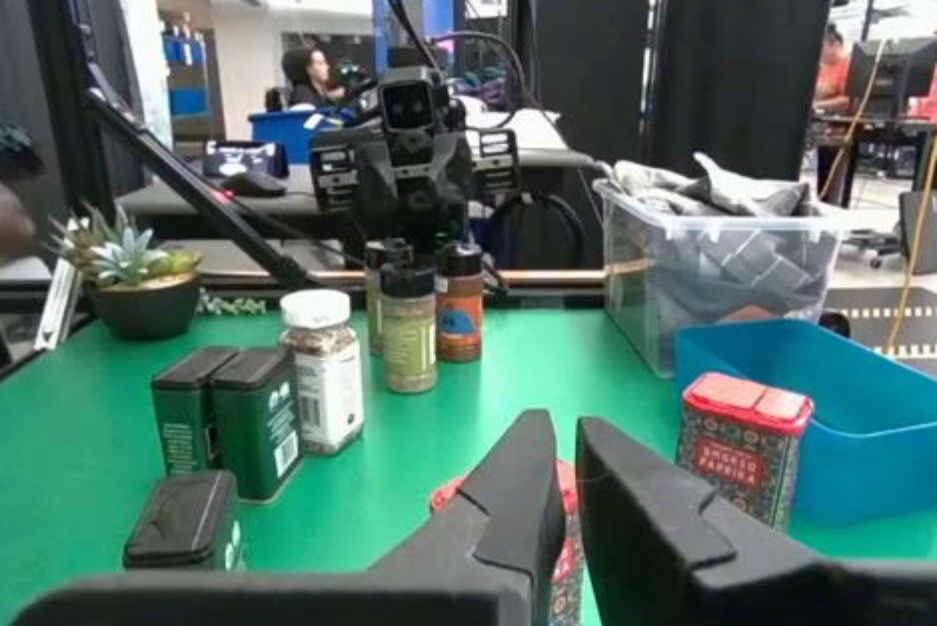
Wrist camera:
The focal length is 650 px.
Operator: When shrinking the frame from the left edge only, which survives the crop longest, the dark lid at (186, 375) or the dark-lidded jar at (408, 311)?
Options: the dark lid | the dark-lidded jar
Robot: the dark-lidded jar
Operator: For a person standing opposite the camera and facing it, which side of the red lid at (732, 397) is the dark-lidded jar on from their point of view, left or right?
Options: left | right
Robot: right
Operator: Would a right-to-left scan of this photo reach the dark lid at (186, 375) before the red lid at (732, 397)?
Options: yes | no
Robot: no
